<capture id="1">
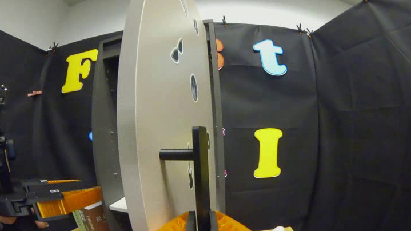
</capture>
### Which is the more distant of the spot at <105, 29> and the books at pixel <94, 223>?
The spot at <105, 29> is further away.

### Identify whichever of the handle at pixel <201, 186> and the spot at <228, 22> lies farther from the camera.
The farther one is the spot at <228, 22>.

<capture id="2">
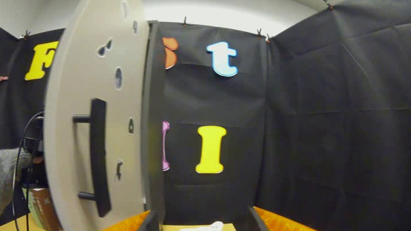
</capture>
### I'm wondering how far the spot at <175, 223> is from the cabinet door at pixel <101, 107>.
approx 1.139 m

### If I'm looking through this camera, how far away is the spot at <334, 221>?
0.556 m.

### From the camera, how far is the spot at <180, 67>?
The camera is 1.076 m from the spot at <180, 67>.

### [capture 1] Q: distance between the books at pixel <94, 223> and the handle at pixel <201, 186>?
Close to 0.776 m.

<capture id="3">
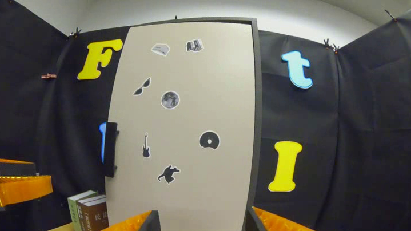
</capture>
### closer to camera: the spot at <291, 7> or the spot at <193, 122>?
The spot at <193, 122> sits closer.

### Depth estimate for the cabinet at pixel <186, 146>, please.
0.408 m or so.

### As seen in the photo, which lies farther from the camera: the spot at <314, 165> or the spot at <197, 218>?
The spot at <314, 165> is the farther one.

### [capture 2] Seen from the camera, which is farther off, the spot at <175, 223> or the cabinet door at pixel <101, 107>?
The spot at <175, 223>.

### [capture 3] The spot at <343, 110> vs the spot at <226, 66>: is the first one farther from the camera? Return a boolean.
true

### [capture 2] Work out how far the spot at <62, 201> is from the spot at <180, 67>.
That's roughly 1.044 m.

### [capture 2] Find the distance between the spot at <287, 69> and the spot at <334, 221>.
About 1.014 m, straight-line.

